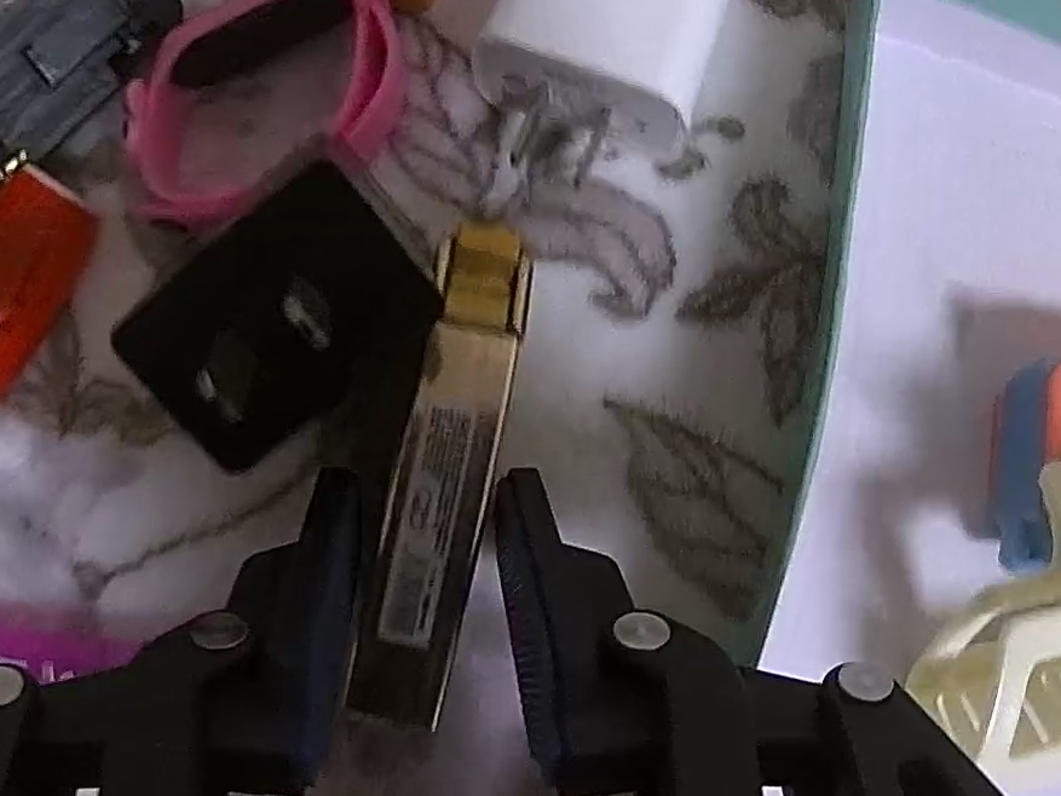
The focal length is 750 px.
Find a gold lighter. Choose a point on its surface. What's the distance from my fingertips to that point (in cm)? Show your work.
Where the fingertips would meet: at (427, 499), depth ≈ 12.9 cm
Gold lighter: at (444, 460), depth ≈ 11.2 cm
Ahead = object depth − fingertip depth = 11.2 − 12.9 = -1.7 cm
Right of the fingertips ≈ 0.2 cm
Down from the fingertips ≈ -1.1 cm
Straight-line distance = √(ahead² + right² + down²) = √((-1.7)² + 0.2² + (-1.1)²) = 2.0 cm
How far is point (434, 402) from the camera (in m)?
0.115
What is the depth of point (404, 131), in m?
0.152
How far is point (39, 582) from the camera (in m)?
0.138
